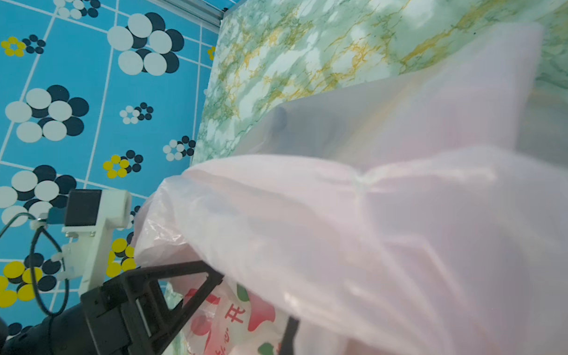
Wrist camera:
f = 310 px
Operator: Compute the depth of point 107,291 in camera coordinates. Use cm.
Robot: 25.5 centimetres
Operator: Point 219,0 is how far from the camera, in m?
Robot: 0.663 metres
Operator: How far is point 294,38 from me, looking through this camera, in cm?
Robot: 40.7 centimetres
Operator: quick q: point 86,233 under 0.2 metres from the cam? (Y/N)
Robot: N
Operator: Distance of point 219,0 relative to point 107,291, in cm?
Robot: 60.5 centimetres
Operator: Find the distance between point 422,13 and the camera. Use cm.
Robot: 24.5 centimetres
